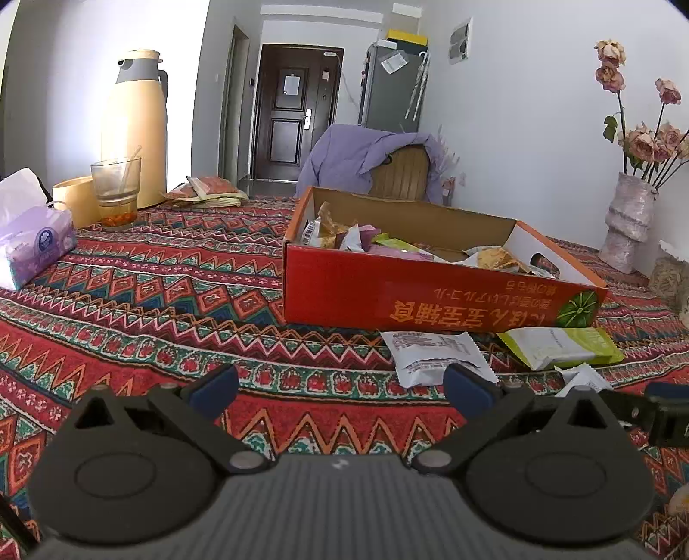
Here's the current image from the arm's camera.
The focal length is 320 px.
I'm trying to figure out how much farther back pixel <327, 103> is than pixel <445, 322>. Any idea? -> 12.7 feet
depth of pixel <326, 72> -> 12.8 feet
How far would I have to move to get from pixel <288, 177> to pixel <327, 103> in a straight line? -> 4.2 feet
In terms of distance to the camera, which is greater: pixel <288, 177> or pixel <488, 374>? -> Pixel <288, 177>
Find the distance between pixel <450, 97> and the camera. -> 6.6 feet
